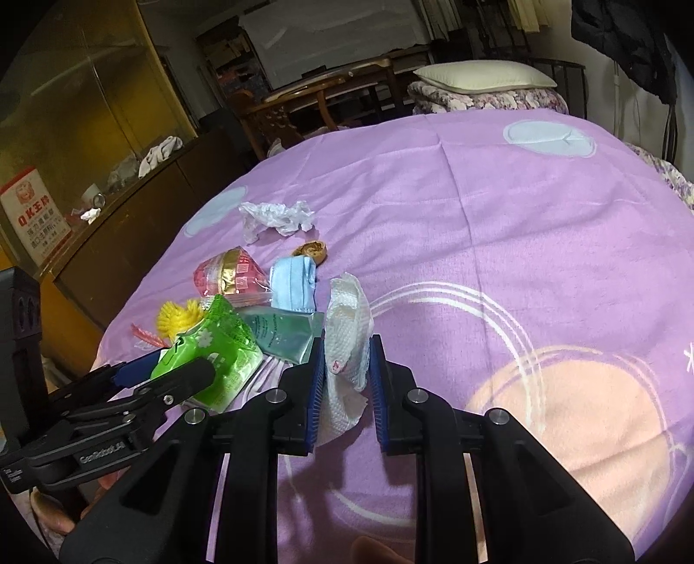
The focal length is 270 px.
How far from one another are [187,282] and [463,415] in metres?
0.338

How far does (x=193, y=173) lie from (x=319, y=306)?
887mm

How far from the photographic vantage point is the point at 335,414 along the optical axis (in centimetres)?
10.3

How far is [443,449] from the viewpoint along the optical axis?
0.054 m

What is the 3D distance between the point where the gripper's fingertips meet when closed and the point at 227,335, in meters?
0.081

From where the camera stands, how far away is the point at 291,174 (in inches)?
17.32

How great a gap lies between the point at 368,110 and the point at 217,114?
157.1 cm

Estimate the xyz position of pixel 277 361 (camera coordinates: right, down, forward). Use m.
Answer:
(-0.049, 0.058, 0.172)

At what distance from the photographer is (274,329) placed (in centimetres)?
17.2

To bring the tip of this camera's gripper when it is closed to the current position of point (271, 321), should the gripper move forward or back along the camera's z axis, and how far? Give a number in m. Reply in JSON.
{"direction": "forward", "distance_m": 0.046}

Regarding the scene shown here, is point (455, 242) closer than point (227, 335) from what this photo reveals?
No

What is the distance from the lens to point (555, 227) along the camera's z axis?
16.8cm

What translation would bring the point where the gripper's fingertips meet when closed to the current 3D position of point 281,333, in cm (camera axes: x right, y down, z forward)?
(-4.5, 0.1, 4.1)

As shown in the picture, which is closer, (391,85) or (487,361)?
(487,361)

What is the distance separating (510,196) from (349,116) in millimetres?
2818

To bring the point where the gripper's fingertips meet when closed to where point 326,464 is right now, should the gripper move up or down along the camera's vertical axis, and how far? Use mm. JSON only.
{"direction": "down", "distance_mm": 61}

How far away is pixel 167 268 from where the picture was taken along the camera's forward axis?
1.201 ft

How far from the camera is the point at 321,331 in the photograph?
0.551 ft

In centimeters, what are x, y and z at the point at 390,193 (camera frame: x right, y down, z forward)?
(4.5, -8.9, 27.3)

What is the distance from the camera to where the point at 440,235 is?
8.10 inches

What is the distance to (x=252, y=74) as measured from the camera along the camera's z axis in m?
2.336

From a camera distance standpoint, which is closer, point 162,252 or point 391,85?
point 162,252

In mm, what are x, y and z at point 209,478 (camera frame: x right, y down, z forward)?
(-38, 55, 50)

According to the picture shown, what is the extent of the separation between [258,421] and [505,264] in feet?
0.566

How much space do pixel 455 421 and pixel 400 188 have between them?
253 mm

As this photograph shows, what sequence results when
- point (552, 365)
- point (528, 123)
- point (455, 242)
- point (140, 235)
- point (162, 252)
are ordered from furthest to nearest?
point (162, 252) > point (140, 235) > point (528, 123) > point (455, 242) > point (552, 365)

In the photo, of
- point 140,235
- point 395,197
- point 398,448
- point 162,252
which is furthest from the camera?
point 162,252
